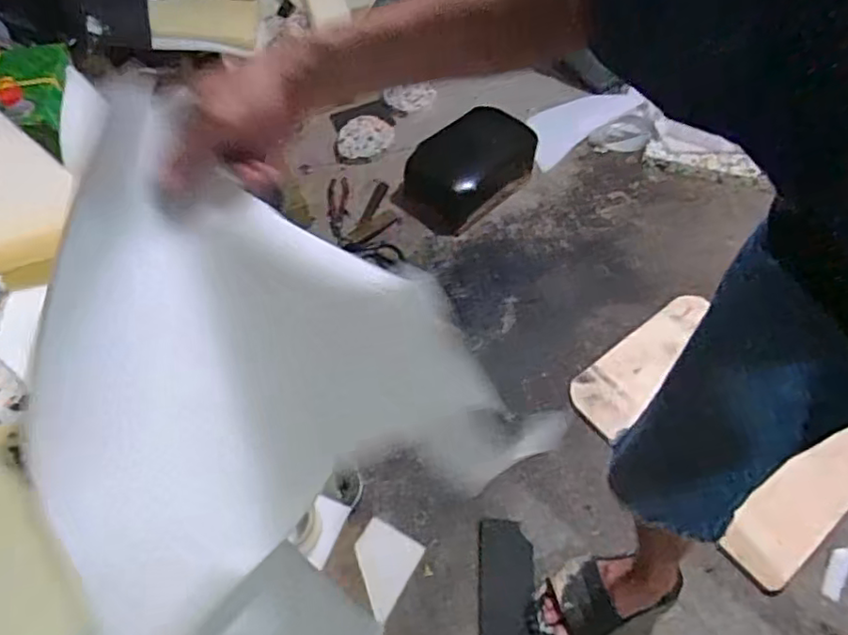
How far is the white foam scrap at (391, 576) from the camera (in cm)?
107.3
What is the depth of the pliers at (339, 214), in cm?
164.9
